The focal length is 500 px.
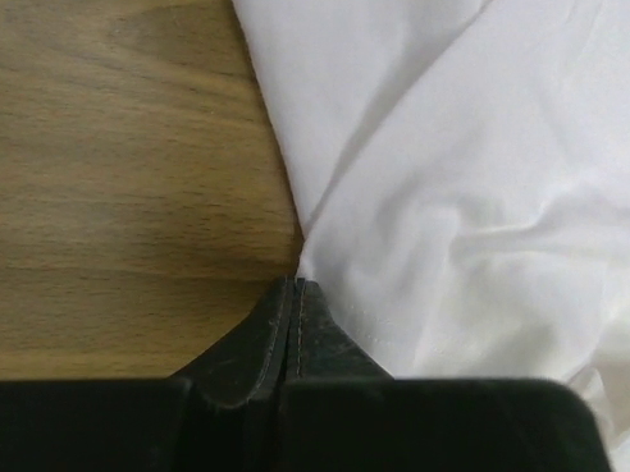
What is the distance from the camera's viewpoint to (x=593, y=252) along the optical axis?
0.157 metres

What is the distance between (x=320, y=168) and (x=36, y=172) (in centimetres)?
7.5

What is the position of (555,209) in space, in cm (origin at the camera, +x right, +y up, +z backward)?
(7.3, 0.8, -15.1)

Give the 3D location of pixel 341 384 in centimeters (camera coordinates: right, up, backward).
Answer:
(0.2, -1.0, -3.4)

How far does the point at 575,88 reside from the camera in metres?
0.140

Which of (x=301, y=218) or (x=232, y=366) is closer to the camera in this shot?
(x=232, y=366)

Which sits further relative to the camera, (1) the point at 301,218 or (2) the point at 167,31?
(1) the point at 301,218

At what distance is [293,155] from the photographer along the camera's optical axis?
0.446 feet

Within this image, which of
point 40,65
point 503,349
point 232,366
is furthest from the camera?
point 503,349

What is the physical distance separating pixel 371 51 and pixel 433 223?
2.01 inches

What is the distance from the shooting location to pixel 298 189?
0.460 ft

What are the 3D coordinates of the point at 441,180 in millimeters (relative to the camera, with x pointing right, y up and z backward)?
(36, 16, -143)

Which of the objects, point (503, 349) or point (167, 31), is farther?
point (503, 349)

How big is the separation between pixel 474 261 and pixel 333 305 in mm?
45

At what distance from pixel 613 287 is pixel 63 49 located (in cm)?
17.6

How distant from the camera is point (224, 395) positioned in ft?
0.220

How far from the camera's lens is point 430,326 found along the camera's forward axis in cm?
15.7

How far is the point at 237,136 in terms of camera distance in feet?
0.447

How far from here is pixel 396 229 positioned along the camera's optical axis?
14.6 cm

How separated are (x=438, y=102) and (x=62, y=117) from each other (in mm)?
98

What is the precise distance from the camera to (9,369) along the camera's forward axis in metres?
0.148

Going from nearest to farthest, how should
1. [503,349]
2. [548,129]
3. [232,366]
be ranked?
[232,366]
[548,129]
[503,349]

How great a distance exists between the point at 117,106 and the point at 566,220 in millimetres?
134
